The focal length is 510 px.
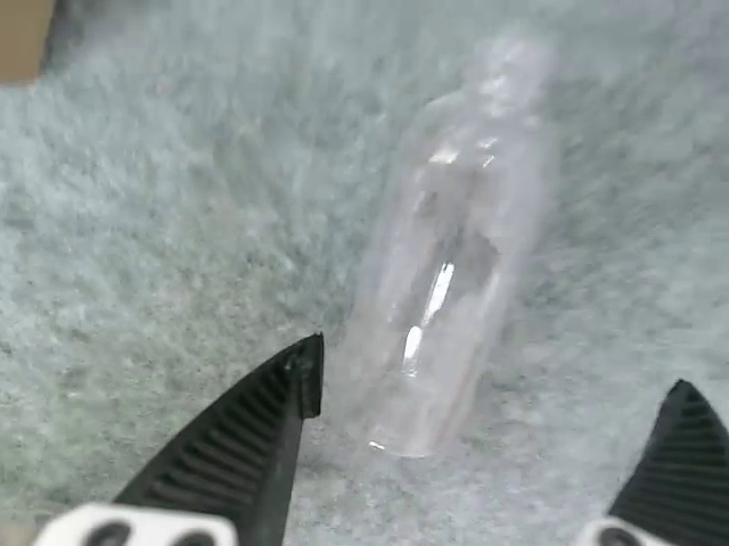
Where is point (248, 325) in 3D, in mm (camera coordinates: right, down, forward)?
(-41, 17, 169)

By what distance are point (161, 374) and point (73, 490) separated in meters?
0.066

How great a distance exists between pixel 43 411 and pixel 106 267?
0.063 metres

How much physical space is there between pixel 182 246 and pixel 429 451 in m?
0.113

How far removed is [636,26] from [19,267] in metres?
0.193

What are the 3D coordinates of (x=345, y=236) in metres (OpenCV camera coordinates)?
(-0.009, -0.012, 0.157)

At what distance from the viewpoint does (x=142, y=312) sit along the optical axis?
167 millimetres

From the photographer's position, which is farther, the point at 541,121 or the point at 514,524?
the point at 514,524

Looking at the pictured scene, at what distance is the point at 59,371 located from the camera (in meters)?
0.176

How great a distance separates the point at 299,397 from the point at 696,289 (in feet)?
0.435

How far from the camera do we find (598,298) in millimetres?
166

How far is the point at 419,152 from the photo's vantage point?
14.9 centimetres

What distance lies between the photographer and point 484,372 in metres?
0.177

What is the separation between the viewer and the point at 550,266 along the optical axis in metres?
0.162

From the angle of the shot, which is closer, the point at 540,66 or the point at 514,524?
the point at 540,66

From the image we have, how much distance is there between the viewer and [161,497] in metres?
0.081

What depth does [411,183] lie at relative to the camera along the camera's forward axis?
0.153 meters

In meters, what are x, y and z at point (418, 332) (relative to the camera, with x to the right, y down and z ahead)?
(0.015, 0.020, 0.172)

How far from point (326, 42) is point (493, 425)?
138mm

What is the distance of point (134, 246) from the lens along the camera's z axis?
0.159 meters
